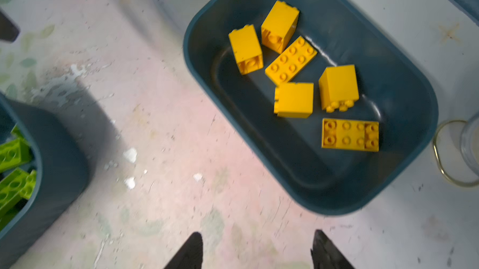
Would you say the yellow-brick tub located at (x=187, y=53) is left or right of the gripper?

Left.

How far does the arm still need to advance before the fingertips are even with the yellow-brick tub located at (x=187, y=53)? (in cm)

14.7 centimeters.

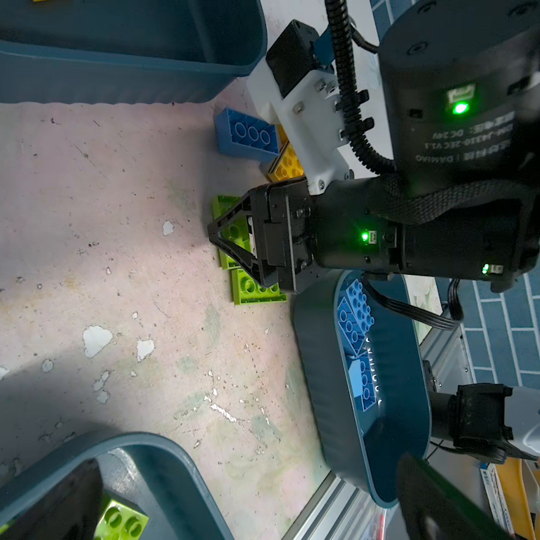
Would you say the motor label located at (x=455, y=140) is left or right of the gripper?

Right.

How far does the arm still need to advance before the fingertips are even with the motor label located at (x=455, y=140)? (in cm)

6.6 centimeters.

